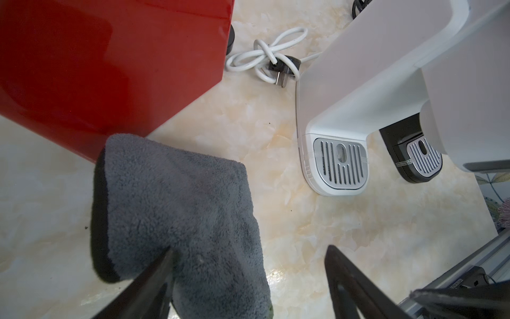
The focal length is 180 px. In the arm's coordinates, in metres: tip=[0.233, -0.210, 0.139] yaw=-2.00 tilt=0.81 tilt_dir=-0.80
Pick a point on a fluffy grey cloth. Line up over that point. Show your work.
Fluffy grey cloth: at (144, 216)
Where the gripper would land: (214, 230)
Offset right in the image: about -0.055 m
Offset up in the image: about 0.020 m
Image right, in the arm's axes = (cos(yaw), sin(yaw)) = (cos(-2.00), sin(-2.00)) = (-0.416, -0.909)
Image up, in the arm's axes = (-sin(yaw), cos(yaw)) = (0.909, -0.416)
Move = offset right * image right + offset up * image up = -0.055 * (-0.416, -0.909) + 0.020 * (0.909, -0.416) = (0.041, 0.042) m
Target = tip + move = (0.233, -0.210) + (0.041, 0.042) = (0.274, -0.168) m
Distance to move = sqrt(0.041^2 + 0.042^2) = 0.059 m
Lined up already (within 0.02 m)? 0.059 >= 0.02, so no
